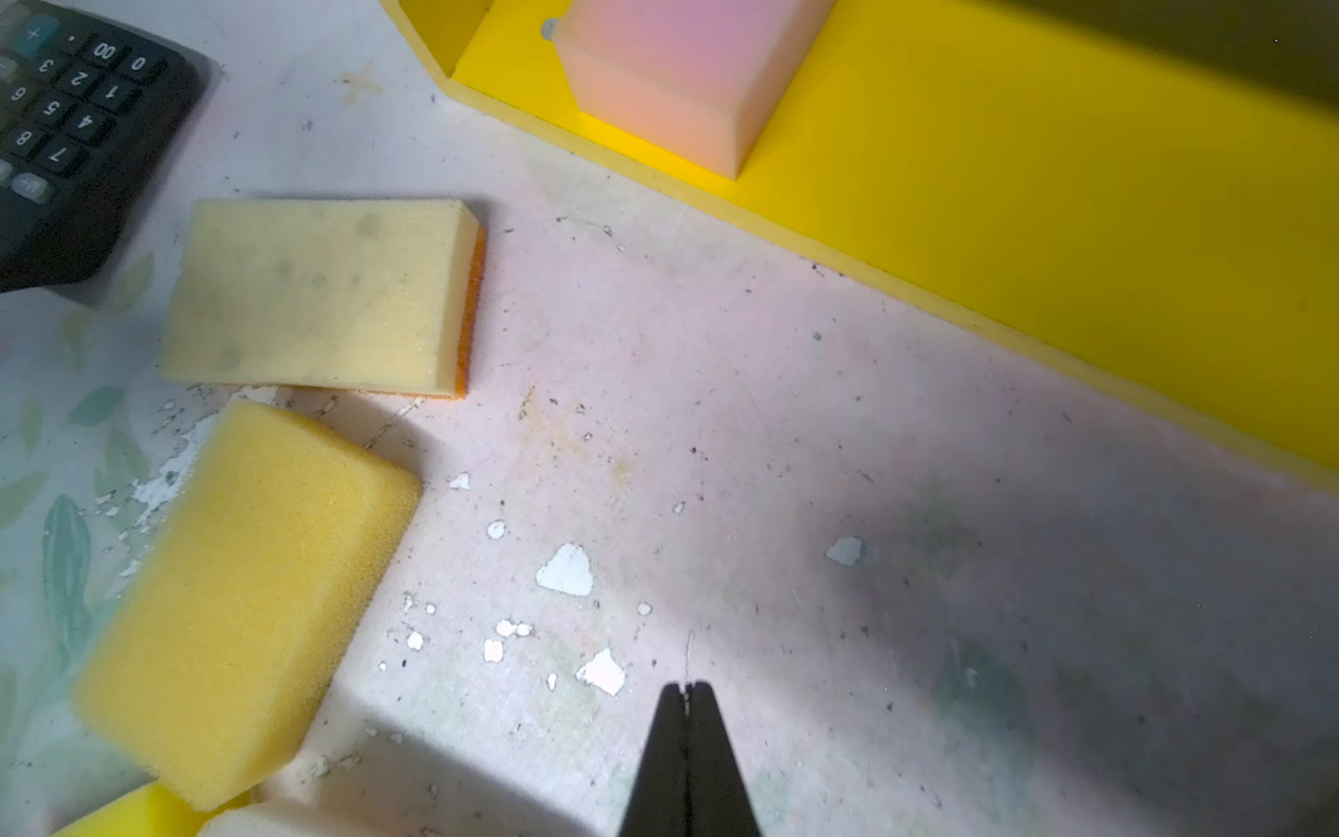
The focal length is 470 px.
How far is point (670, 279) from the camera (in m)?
0.185
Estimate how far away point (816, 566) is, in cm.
16.4
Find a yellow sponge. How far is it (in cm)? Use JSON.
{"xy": [202, 684], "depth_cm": 15.4}
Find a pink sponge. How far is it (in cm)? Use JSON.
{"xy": [681, 71], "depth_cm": 15.1}
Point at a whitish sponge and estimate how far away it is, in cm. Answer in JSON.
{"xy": [323, 291], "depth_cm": 17.7}
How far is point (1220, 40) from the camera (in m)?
0.164
